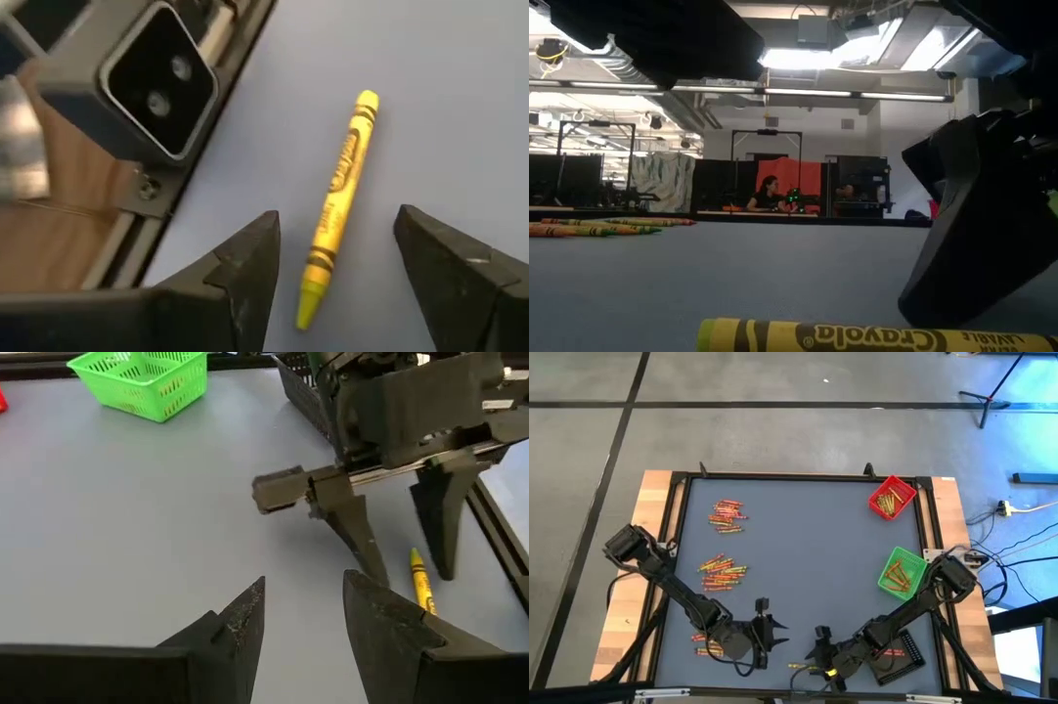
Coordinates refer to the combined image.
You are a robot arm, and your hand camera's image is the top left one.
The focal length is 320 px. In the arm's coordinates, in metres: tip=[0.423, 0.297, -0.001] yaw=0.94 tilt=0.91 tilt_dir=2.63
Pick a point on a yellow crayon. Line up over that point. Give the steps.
Yellow crayon: pixel (334, 200)
Where the gripper would land: (339, 228)
Offset right in the picture ≈ -0.001 m
Offset up in the picture ≈ 0.006 m
Picture right, in the arm's axes = (cos(yaw), sin(yaw)) = (cos(0.94), sin(0.94)) = (0.590, 0.808)
Picture up, in the arm's axes = (-sin(yaw), cos(yaw)) = (-0.808, 0.590)
Move = offset right * picture right + offset up * picture up = -0.001 * (0.590, 0.808) + 0.006 * (-0.808, 0.590) = (-0.005, 0.003) m
Target = tip + move = (0.423, 0.297) + (-0.005, 0.003) = (0.418, 0.300) m
Distance to move = sqrt((-0.005)^2 + 0.003^2) = 0.006 m
Lined up before the move (within 0.02 m)? 0.006 < 0.02, so yes
